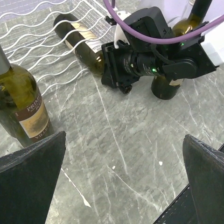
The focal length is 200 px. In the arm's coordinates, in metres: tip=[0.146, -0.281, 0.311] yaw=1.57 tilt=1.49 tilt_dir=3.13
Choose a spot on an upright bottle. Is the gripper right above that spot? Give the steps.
Upright bottle: pixel (165, 88)
Where the gripper would land: (99, 207)
Error right in the picture ≈ 0.135 m
Error up in the picture ≈ 0.276 m
Picture right, in the arm's axes = (cos(yaw), sin(yaw)) = (cos(1.57), sin(1.57)) = (0.001, 1.000)
Picture up, in the arm's axes = (-sin(yaw), cos(yaw)) = (-1.000, 0.001)
Move = error right × picture right + error up × picture up = 0.135 × (0.001, 1.000) + 0.276 × (-1.000, 0.001) = (-0.276, 0.135) m
New position = tip + move = (0.146, -0.281) + (-0.276, 0.135) = (-0.130, -0.146) m
Distance to move = √((-0.276)² + 0.135²) = 0.307 m
Lined up (within 0.02 m)? 0.307 ≥ 0.02, so no
